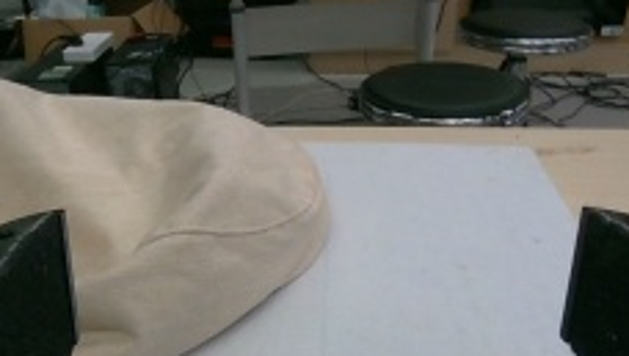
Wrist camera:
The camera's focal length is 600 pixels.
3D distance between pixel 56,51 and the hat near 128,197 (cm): 166.2
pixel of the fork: not in view
